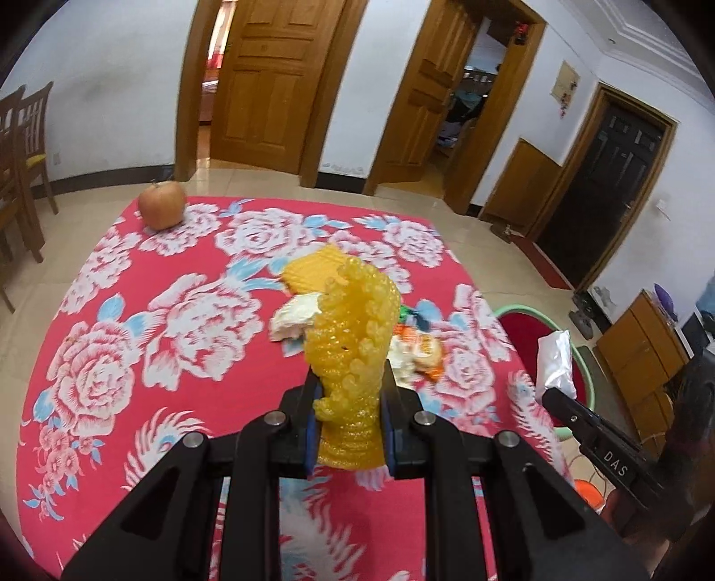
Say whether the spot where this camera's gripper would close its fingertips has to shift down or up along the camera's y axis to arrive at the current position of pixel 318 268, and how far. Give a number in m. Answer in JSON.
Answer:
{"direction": "up", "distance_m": 0.065}

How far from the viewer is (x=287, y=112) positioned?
1.55 metres

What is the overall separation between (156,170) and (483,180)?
2525mm

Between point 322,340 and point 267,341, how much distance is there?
0.15 m

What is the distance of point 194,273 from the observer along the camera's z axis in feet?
0.86

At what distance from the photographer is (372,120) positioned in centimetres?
150.8

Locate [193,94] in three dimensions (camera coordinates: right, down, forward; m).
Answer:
(-0.973, -1.217, 1.111)

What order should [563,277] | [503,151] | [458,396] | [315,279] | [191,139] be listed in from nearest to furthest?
[458,396], [315,279], [191,139], [503,151], [563,277]

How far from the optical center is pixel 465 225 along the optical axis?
2.08 meters

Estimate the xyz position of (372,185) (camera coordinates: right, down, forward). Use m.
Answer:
(0.135, -0.800, 1.882)

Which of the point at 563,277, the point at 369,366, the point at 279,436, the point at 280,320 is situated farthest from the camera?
the point at 563,277

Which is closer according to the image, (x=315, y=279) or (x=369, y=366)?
(x=369, y=366)

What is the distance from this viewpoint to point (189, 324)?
0.22 m

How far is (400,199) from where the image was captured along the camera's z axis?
203.9 centimetres

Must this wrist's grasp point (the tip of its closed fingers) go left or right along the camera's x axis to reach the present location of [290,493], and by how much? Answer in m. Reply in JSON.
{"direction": "left", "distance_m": 0.043}

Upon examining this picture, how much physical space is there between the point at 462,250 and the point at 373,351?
1808 mm

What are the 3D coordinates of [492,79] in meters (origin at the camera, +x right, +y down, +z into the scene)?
(1.876, -2.947, 2.502)

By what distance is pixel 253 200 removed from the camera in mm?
401

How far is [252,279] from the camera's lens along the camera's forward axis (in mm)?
279

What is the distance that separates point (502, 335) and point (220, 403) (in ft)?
1.10

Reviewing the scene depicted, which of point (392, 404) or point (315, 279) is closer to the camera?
point (392, 404)

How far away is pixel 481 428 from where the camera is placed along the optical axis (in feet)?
0.72

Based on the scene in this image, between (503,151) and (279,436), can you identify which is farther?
(503,151)

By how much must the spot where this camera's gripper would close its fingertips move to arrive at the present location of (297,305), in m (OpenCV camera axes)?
(-0.047, -0.027, 0.093)

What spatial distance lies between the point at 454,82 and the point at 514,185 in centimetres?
110.9

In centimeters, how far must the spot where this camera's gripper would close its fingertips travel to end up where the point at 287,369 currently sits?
10.7

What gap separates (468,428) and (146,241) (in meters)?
0.42
